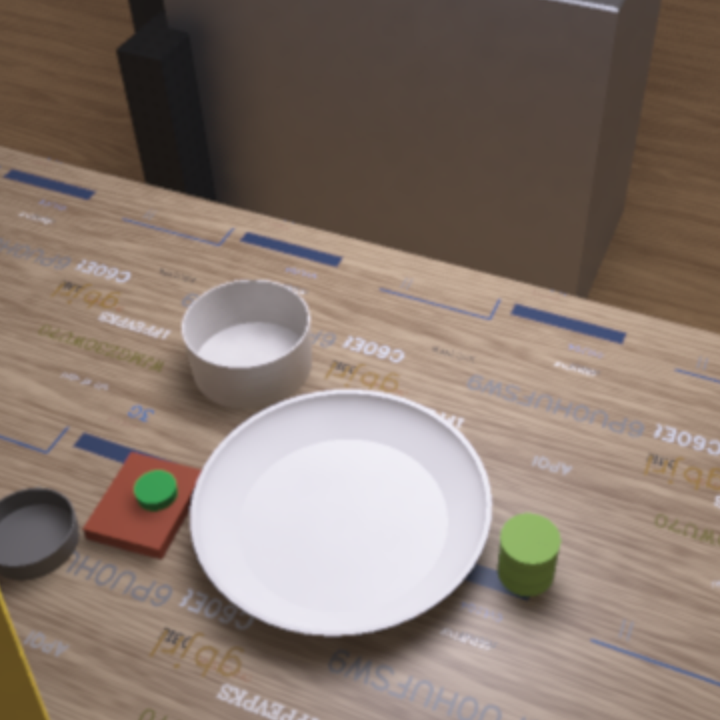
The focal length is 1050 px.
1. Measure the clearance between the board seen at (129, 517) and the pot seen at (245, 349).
0.086 m
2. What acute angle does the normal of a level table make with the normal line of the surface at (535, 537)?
0 deg
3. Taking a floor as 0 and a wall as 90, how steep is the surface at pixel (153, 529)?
0 deg
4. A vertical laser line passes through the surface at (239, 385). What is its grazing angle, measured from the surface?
2 deg
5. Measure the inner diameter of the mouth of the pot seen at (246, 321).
0.118 m
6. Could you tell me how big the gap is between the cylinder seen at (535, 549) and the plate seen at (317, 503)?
0.012 m
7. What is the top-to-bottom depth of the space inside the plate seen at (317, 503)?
0.029 m
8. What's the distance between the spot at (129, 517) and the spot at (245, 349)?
0.226 m
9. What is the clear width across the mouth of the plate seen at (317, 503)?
0.245 m
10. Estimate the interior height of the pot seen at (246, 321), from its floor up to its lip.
0.056 m
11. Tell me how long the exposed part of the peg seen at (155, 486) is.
0.012 m
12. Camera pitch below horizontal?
46 deg
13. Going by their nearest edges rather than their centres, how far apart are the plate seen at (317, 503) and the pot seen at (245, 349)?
0.026 m
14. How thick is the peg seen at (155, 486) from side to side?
0.035 m
